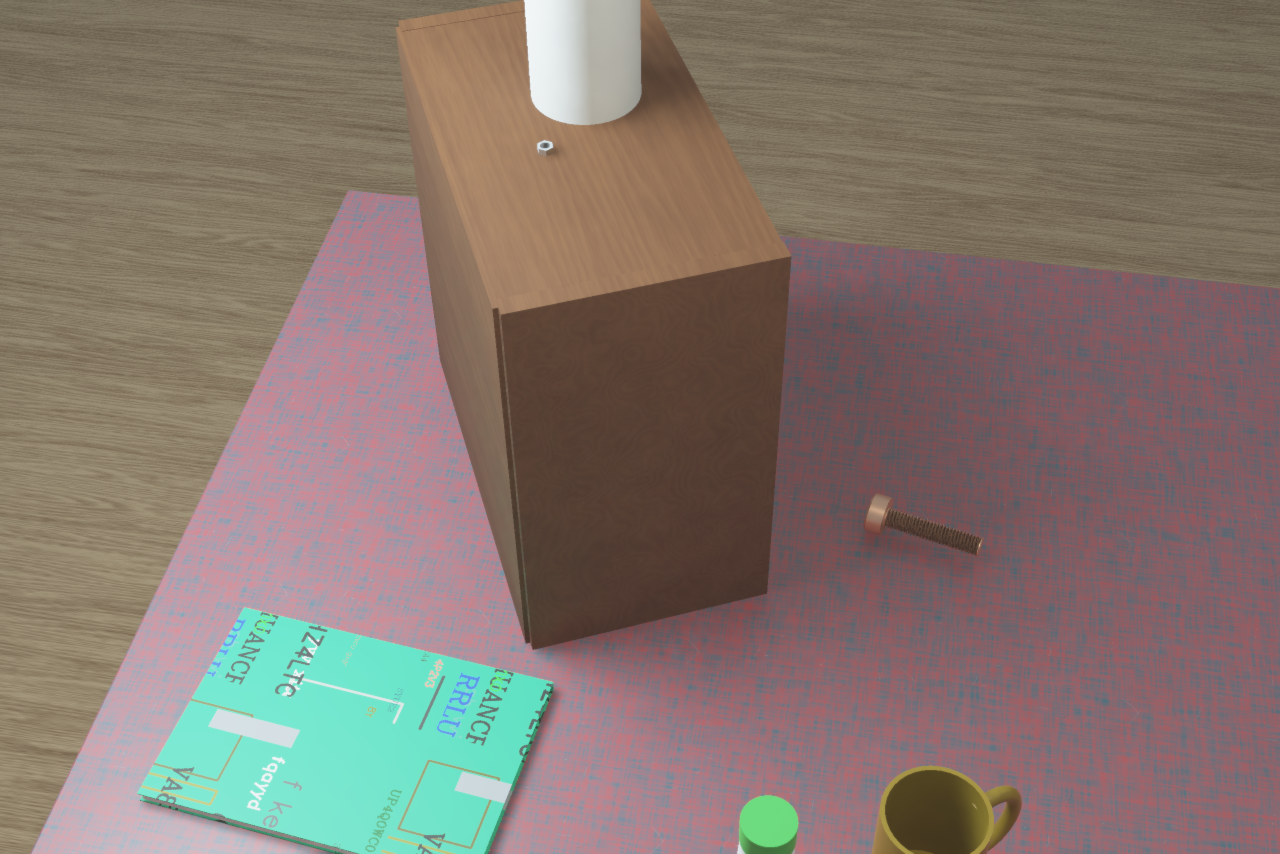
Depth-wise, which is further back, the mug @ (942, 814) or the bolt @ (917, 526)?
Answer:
the bolt
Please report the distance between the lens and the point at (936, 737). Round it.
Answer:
116 cm
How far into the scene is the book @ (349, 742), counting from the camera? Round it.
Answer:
115 cm
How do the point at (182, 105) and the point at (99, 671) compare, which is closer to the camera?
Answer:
the point at (99, 671)
